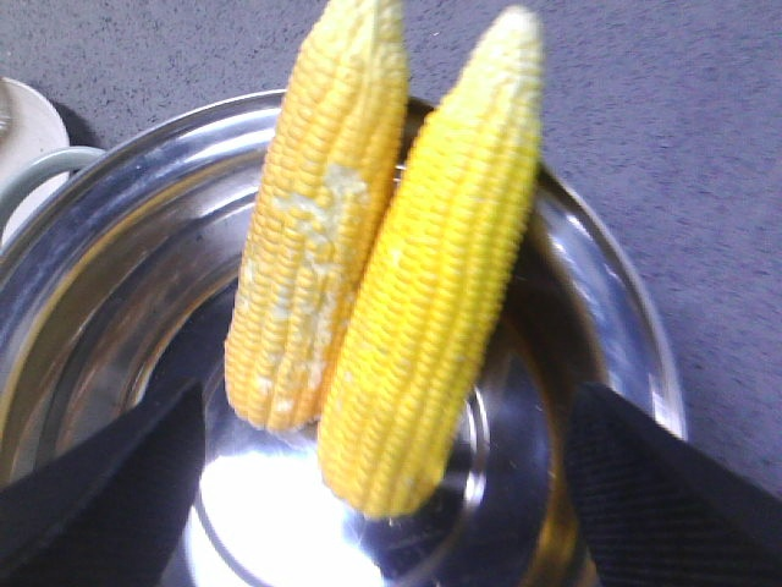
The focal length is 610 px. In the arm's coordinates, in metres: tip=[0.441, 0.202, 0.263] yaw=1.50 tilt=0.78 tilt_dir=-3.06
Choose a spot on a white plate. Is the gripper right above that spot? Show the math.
White plate: pixel (37, 131)
Where the gripper would land: (431, 472)
Offset right in the picture ≈ -0.260 m
Offset up in the picture ≈ 0.221 m
Picture right, in the arm's axes = (cos(yaw), sin(yaw)) = (cos(1.50), sin(1.50)) = (0.071, 0.997)
Picture up, in the arm's axes = (-sin(yaw), cos(yaw)) = (-0.997, 0.071)
Move = offset right × picture right + offset up × picture up = -0.260 × (0.071, 0.997) + 0.221 × (-0.997, 0.071) = (-0.239, -0.244) m
New position = tip + move = (0.441, 0.202) + (-0.239, -0.244) = (0.202, -0.042) m
Distance to move = √((-0.239)² + (-0.244)²) = 0.342 m
Lined up (within 0.02 m)? 0.342 ≥ 0.02, so no
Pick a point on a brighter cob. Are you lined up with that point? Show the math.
Brighter cob: pixel (441, 262)
Where the gripper would land: (431, 472)
Offset right in the picture ≈ 0.008 m
Offset up in the picture ≈ 0.058 m
Picture right, in the arm's axes = (cos(yaw), sin(yaw)) = (cos(1.50), sin(1.50)) = (0.071, 0.997)
Picture up, in the arm's axes = (-sin(yaw), cos(yaw)) = (-0.997, 0.071)
Move = offset right × picture right + offset up × picture up = 0.008 × (0.071, 0.997) + 0.058 × (-0.997, 0.071) = (-0.057, 0.012) m
New position = tip + move = (0.441, 0.202) + (-0.057, 0.012) = (0.384, 0.214) m
Distance to move = √((-0.057)² + 0.012²) = 0.058 m
Lined up (within 0.02 m)? 0.058 ≥ 0.02, so no
